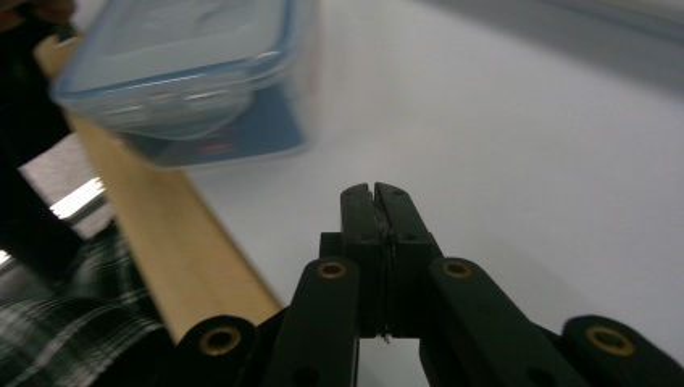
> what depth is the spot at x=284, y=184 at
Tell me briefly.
About 19.5cm from the camera.
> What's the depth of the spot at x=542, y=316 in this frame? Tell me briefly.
I'd estimate 13.5cm.
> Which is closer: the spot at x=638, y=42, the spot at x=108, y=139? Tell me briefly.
It looks like the spot at x=638, y=42 is nearer.
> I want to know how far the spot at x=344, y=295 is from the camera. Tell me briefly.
Somewhere near 6.4cm.
